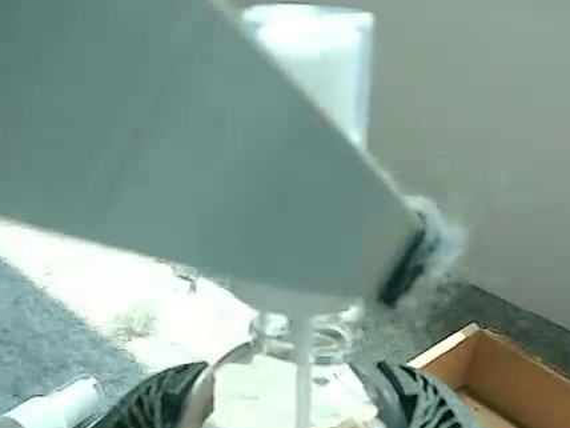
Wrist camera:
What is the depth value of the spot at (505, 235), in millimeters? Roughly 445 millimeters
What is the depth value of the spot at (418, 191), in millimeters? Roughly 477 millimeters
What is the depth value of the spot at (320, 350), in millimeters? Roughly 104 millimeters
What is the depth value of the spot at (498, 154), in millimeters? Roughly 435 millimeters
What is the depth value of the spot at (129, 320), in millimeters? Roughly 337 millimeters
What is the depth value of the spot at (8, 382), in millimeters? Roughly 278 millimeters
